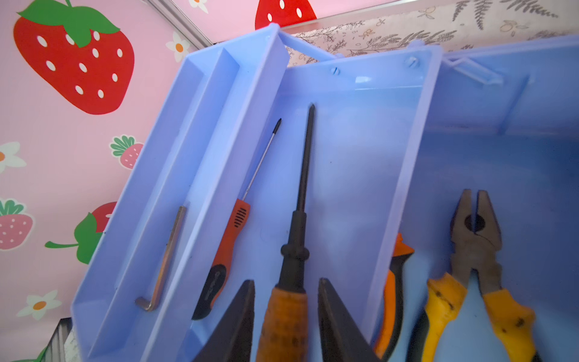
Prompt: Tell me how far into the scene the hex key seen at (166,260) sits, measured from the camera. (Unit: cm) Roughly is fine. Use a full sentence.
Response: Measured from the camera, the hex key seen at (166,260) is 14 centimetres away.

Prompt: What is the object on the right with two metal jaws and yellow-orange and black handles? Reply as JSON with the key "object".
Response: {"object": "pliers"}

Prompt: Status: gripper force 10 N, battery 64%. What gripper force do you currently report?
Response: 10 N

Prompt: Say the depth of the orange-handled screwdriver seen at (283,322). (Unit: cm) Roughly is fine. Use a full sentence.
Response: From the lens, the orange-handled screwdriver seen at (283,322) is about 10 centimetres away.

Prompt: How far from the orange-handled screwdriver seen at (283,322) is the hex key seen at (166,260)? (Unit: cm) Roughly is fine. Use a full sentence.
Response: The Euclidean distance from the hex key seen at (166,260) to the orange-handled screwdriver seen at (283,322) measures 9 centimetres.

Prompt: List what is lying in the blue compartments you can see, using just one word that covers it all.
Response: Tools

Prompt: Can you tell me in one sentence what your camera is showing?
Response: Your gripper is over a light blue compartmented container holding screwdrivers, pliers and a small bent rod, on a pink strawberry-patterned surface.

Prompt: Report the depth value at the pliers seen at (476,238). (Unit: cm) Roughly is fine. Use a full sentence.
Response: From the lens, the pliers seen at (476,238) is about 13 centimetres away.

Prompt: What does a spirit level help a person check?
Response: It helps check whether a surface is perfectly horizontal or vertical.

